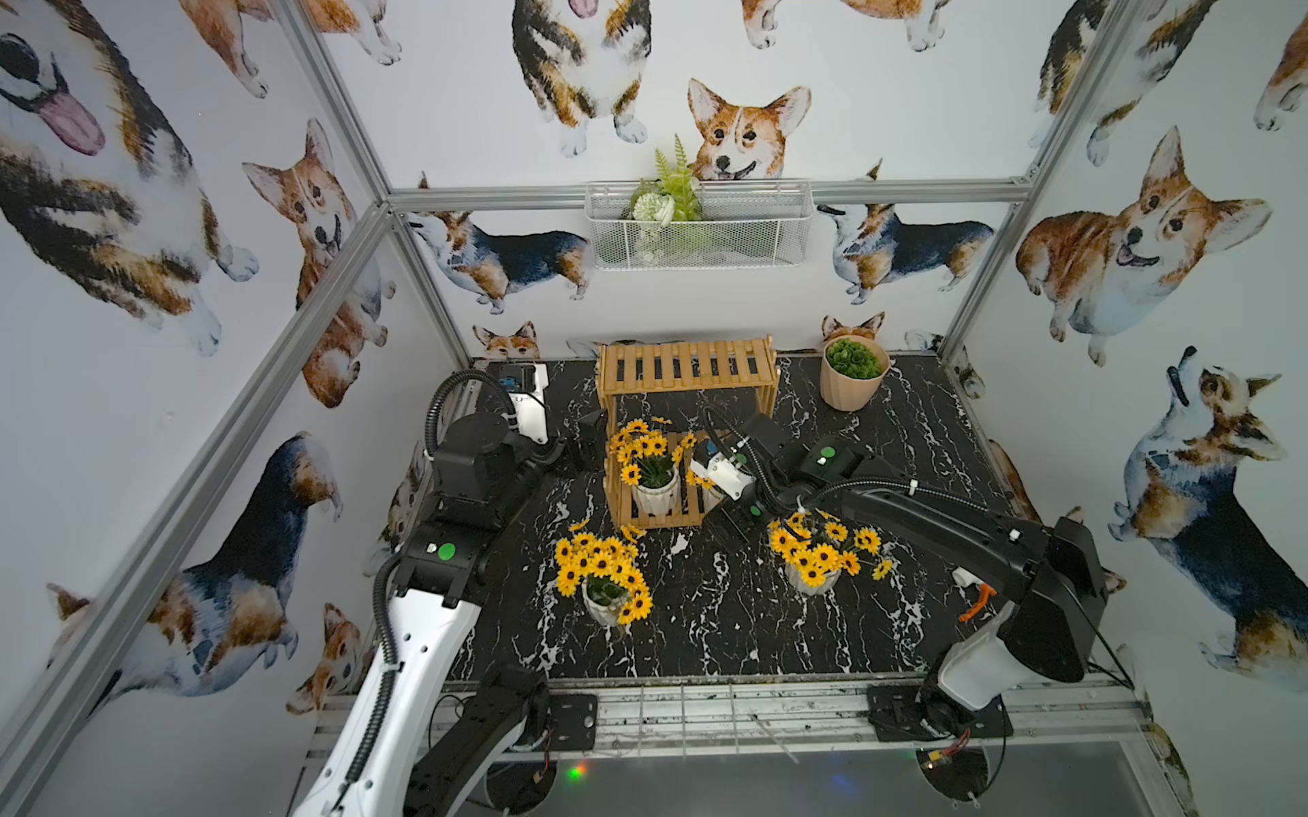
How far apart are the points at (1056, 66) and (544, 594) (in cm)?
120.9
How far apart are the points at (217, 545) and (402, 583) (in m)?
0.335
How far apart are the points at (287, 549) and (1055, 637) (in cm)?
90.2
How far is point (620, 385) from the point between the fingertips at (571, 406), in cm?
14.9
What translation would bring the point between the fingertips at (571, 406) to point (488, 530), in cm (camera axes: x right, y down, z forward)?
-4.1, 12.0, -18.1
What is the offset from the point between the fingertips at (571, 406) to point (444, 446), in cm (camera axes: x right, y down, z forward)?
-6.9, 3.5, -21.2
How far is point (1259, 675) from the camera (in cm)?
60.4
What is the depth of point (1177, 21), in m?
0.694
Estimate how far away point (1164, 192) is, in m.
0.723
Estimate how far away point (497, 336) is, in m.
1.225
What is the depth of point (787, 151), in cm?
91.0
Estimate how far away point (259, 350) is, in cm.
67.4
